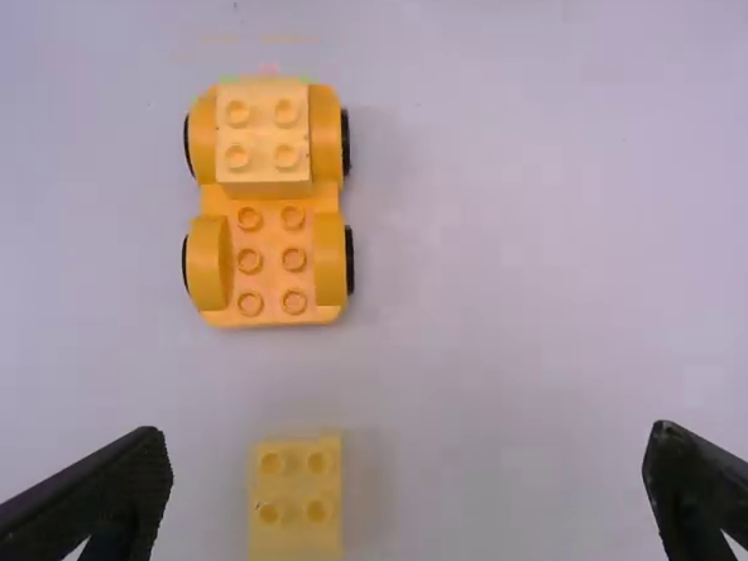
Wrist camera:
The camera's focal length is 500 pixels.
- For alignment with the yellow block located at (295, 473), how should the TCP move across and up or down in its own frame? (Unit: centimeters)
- 3.9 centimeters to the left, 6.7 centimeters down
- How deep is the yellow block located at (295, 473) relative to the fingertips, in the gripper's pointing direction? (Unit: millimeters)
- 55 millimeters
